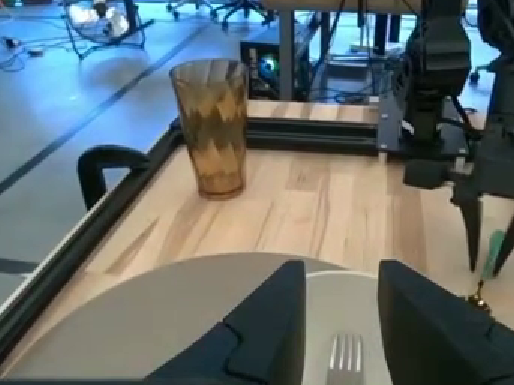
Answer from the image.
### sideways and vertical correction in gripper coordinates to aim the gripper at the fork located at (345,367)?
1.0 inches to the right, then 8.0 inches down

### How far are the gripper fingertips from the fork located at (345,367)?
11.9 inches

